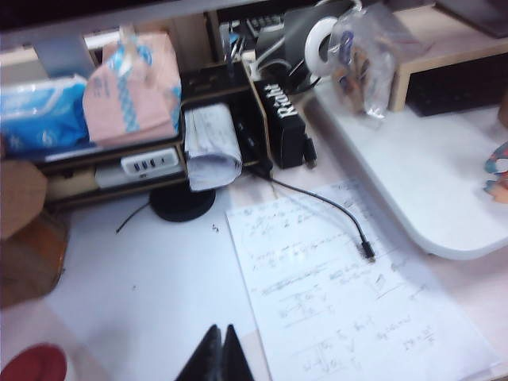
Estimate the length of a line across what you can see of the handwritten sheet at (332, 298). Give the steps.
Real size ≈ 21.3 cm
Opposite edges: (255, 319), (430, 272)
Size in pixels = √((430 − 255)² + (319 − 272)²) = 181 px
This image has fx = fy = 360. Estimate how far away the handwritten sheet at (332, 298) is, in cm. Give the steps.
Depth = focal length × real size / size in pixels = 360 × 21.3 / 181 = 42.4 cm
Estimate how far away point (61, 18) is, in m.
0.488
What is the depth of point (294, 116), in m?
0.561
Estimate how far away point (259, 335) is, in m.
0.397
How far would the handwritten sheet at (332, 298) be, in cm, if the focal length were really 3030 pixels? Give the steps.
Depth = focal length × real size / size in pixels = 3030 × 21.3 / 181 = 356.6 cm
